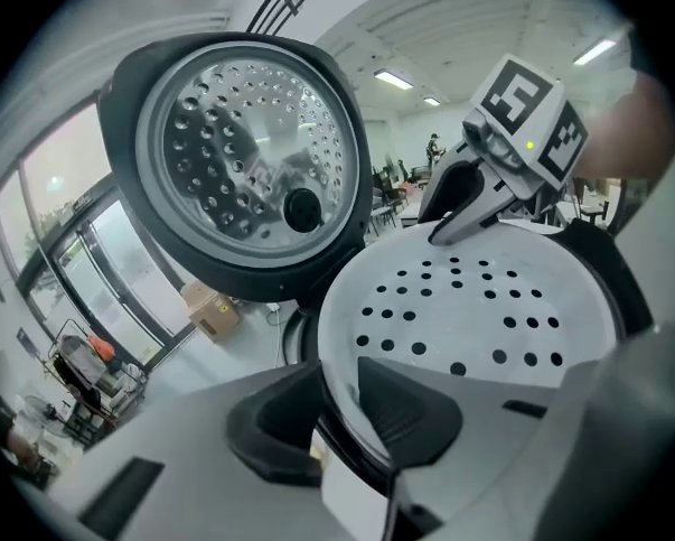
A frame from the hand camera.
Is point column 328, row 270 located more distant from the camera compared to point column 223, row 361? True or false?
False

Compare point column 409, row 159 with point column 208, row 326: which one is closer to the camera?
Point column 208, row 326

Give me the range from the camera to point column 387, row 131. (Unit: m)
4.30 m

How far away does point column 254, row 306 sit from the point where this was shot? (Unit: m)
2.12 m

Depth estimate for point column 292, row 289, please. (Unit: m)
0.17 m

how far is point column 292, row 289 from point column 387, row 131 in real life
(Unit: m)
6.20 m

